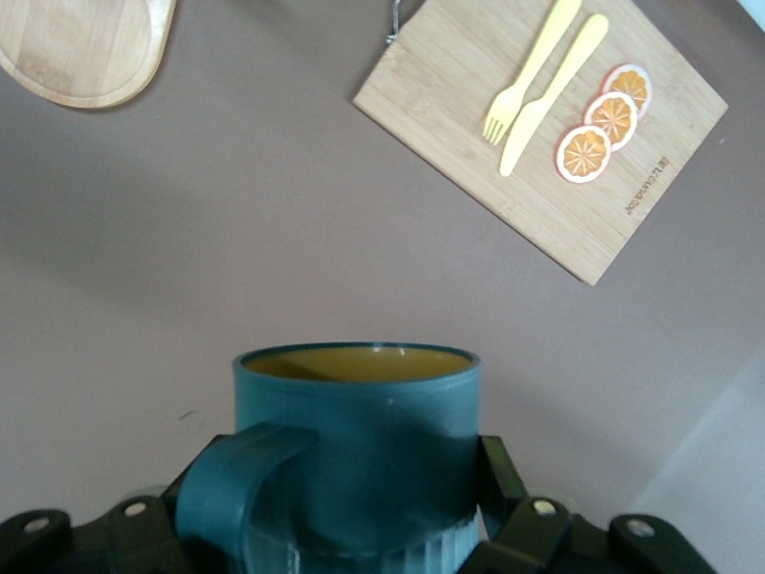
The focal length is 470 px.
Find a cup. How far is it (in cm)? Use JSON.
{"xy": [343, 472], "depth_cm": 10.8}
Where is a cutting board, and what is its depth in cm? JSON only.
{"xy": [460, 50], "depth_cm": 42.9}
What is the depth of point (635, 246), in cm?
53.4
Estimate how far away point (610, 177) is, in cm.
48.9
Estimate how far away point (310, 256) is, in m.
0.469
